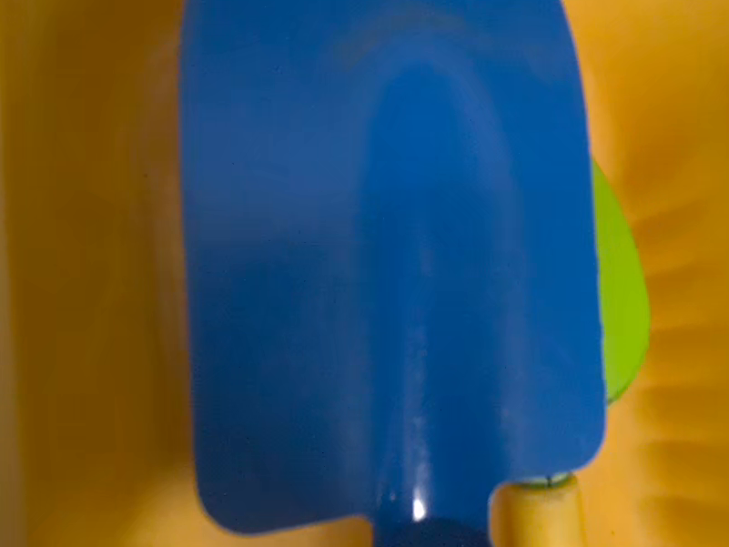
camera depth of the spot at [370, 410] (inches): 3.7
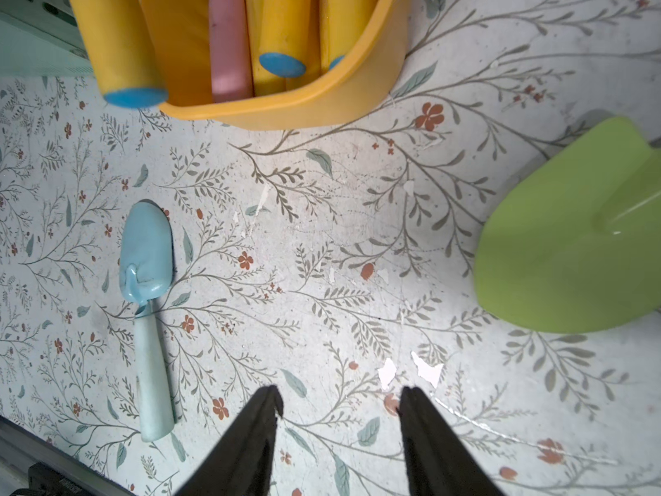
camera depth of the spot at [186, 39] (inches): 7.6
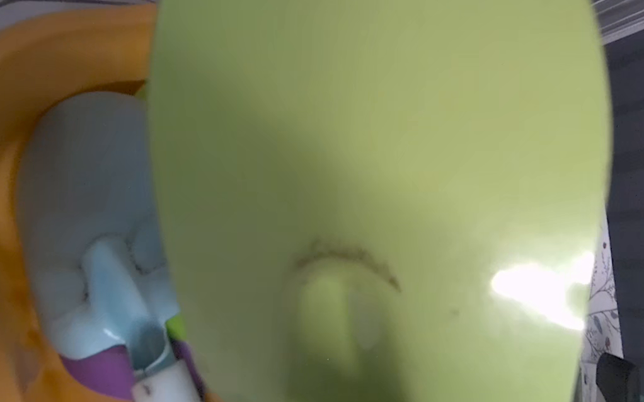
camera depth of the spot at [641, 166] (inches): 19.0
